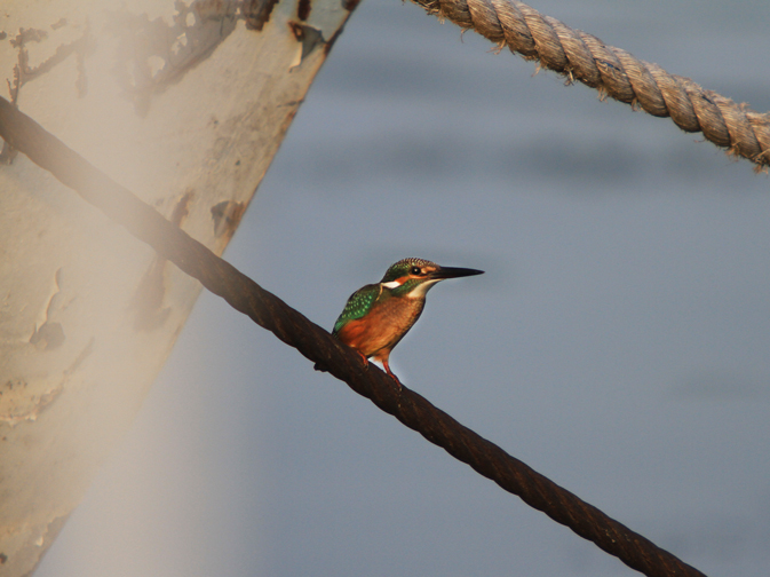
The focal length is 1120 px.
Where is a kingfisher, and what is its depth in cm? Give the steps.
Pixel: (390, 307)
Edge pixels: (348, 345), (437, 265)
Span in the image = √((437 - 348)² + (345 - 265)²) = 120 px
Actual span ≈ 7.4 cm
Depth = focal length × actual span / span in the image = 1120 × 7.4 / 120 = 69.1 cm
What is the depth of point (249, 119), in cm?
66.3
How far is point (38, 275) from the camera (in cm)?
61.0
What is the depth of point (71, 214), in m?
0.613
